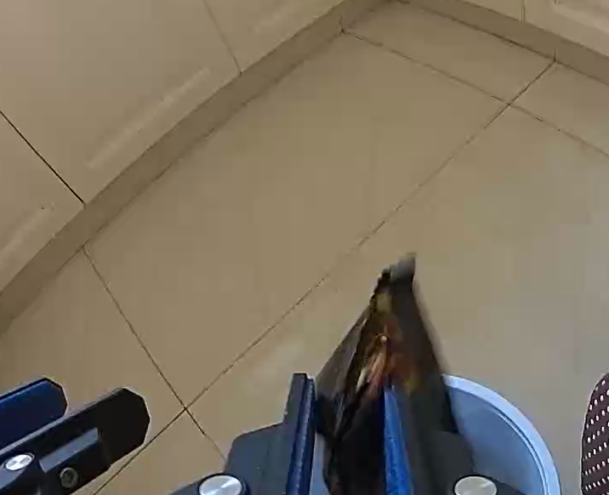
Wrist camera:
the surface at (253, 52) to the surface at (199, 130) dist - 21 centimetres
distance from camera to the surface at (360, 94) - 106 centimetres
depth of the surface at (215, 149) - 111 centimetres
